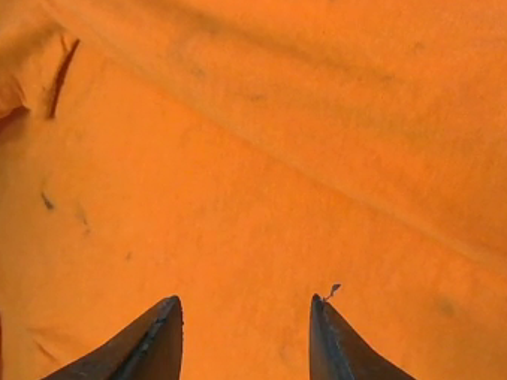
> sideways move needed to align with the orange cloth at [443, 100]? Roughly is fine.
right 6 centimetres
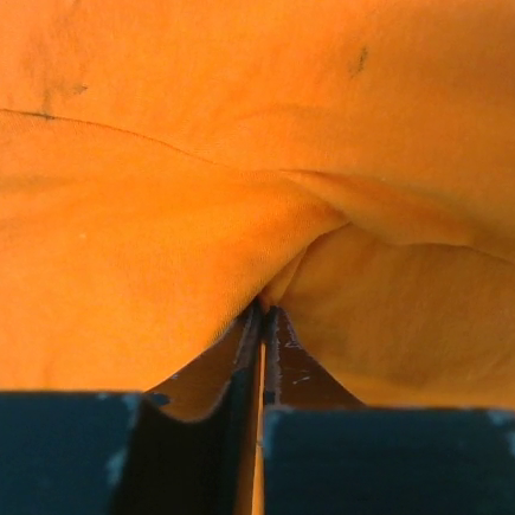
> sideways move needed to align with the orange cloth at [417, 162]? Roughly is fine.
right 4 centimetres
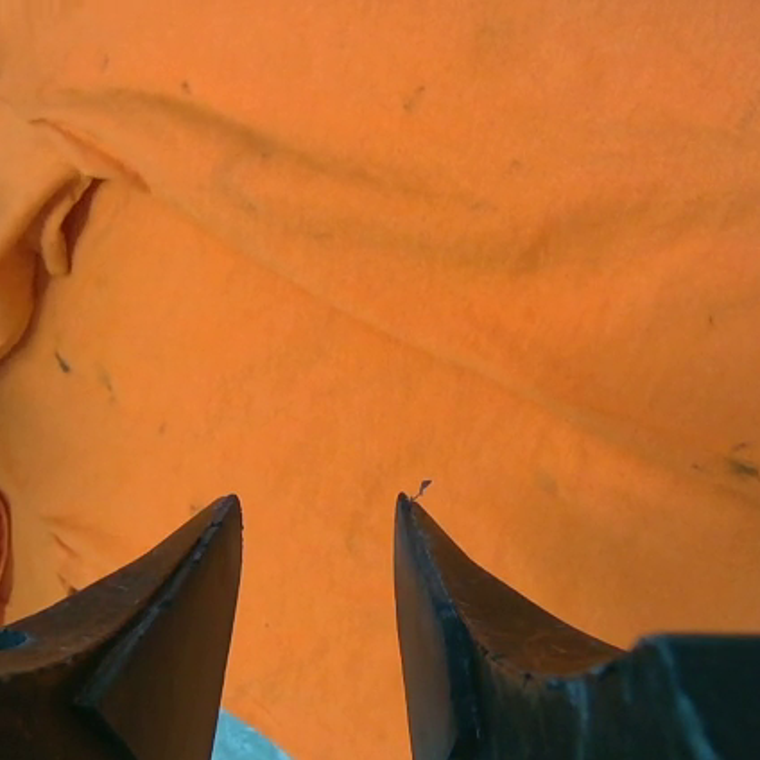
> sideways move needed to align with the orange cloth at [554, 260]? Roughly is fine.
right 6 centimetres
